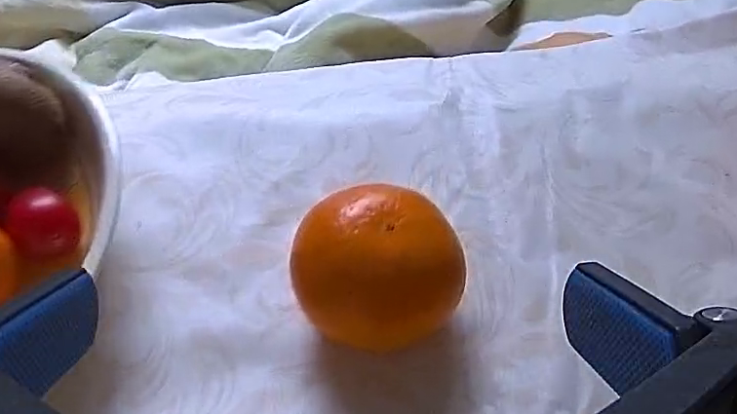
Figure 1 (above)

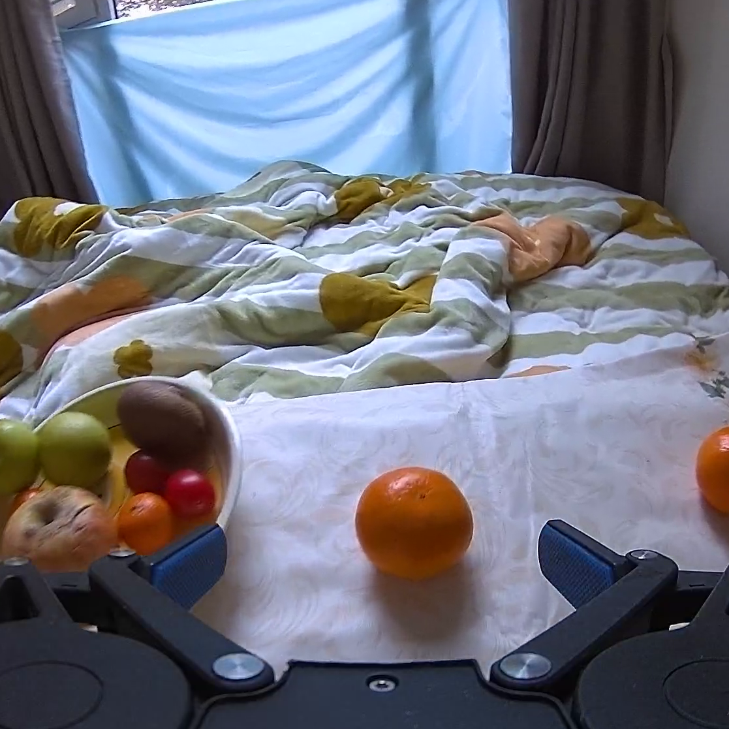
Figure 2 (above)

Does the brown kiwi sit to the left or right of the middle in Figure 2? left
